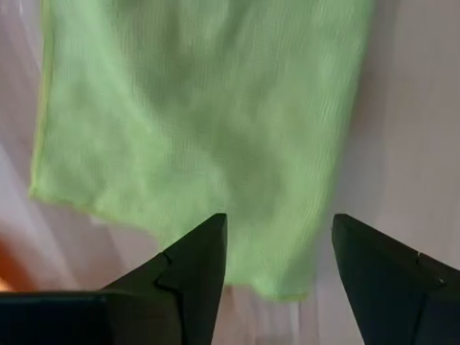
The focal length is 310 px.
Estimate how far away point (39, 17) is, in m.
0.152
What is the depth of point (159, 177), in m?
0.184
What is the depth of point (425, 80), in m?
0.146
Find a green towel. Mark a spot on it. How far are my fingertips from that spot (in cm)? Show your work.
Where the fingertips would meet: pixel (285, 229), depth ≈ 11.0 cm
Green towel: pixel (198, 92), depth ≈ 16.0 cm
Ahead = object depth − fingertip depth = 16.0 − 11.0 = 5.0 cm
Right of the fingertips ≈ -4.0 cm
Down from the fingertips ≈ -6.2 cm
Total distance = √(ahead² + right² + down²) = √(5.0² + (-4.0)² + (-6.2)²) = 8.9 cm
